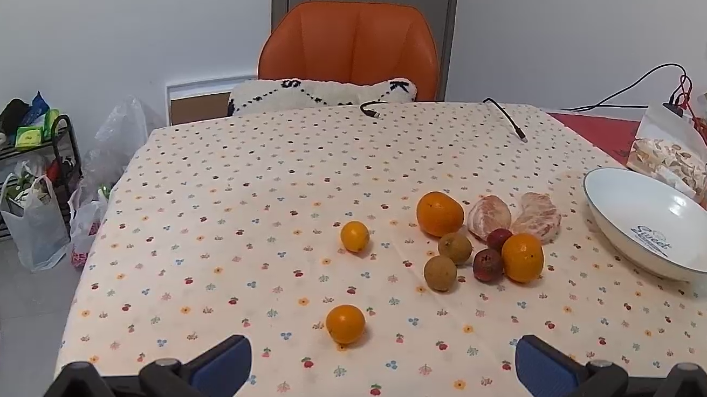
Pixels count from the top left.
If the wrist turned the camera toward the white plate at column 658, row 227, would it be turning left or right?
right
Would the cloth at column 217, row 239 mostly fit inside a crop of the image's left half?
yes
